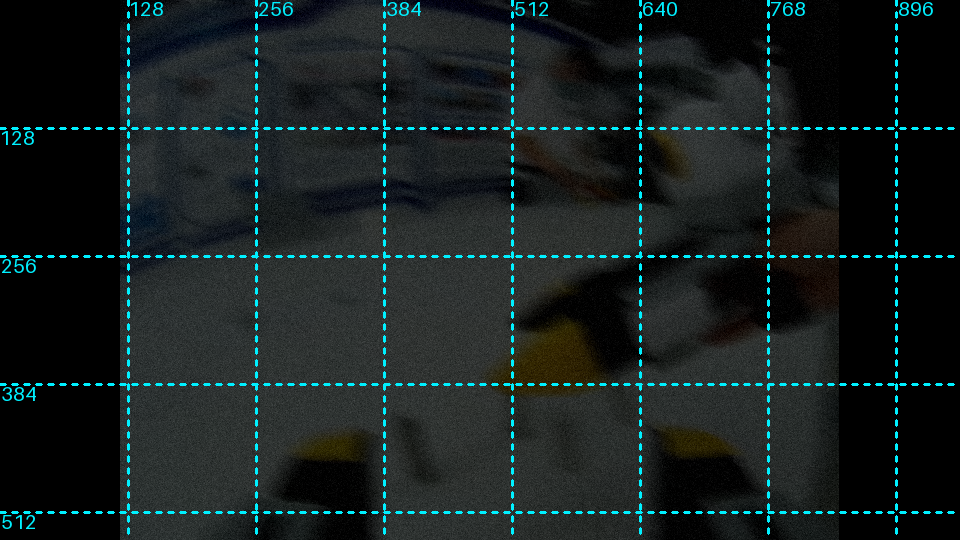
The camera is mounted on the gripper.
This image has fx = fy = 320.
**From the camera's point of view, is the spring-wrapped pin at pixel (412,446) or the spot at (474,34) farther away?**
spot at (474,34)

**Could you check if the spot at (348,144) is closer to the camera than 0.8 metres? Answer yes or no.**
No.

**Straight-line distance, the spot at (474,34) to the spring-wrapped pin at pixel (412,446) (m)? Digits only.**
2.84

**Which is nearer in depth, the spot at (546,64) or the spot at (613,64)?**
spot at (613,64)

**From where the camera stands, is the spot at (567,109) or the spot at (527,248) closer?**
spot at (527,248)

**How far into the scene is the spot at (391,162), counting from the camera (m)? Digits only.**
2.15

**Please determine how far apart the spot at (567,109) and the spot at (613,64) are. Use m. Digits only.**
1.18

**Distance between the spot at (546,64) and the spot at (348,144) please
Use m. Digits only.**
2.01

